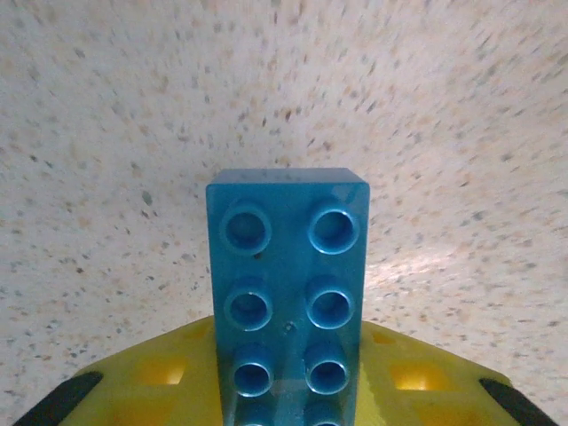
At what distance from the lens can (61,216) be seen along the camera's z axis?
0.428ft

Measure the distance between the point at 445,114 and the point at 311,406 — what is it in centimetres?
11.5

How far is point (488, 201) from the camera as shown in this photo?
14.6 centimetres

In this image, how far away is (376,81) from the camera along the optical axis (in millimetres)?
128

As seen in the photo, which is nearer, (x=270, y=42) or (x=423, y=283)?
(x=270, y=42)

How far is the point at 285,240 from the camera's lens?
0.214 feet

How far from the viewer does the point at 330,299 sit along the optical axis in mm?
70

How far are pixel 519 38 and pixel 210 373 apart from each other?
15.4cm

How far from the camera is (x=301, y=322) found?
7.1 cm

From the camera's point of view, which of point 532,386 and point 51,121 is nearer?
point 51,121

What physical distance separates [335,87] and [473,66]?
5.4 centimetres

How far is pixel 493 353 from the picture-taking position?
0.169 m

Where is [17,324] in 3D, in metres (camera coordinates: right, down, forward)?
(-0.110, 0.046, 0.141)

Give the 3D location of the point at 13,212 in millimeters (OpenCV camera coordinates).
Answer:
(-102, 0, 128)

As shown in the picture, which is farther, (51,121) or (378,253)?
(378,253)

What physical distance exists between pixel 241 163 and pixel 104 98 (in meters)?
0.053

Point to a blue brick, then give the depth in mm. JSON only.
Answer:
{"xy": [288, 293], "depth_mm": 69}

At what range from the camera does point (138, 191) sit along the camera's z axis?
0.429 ft
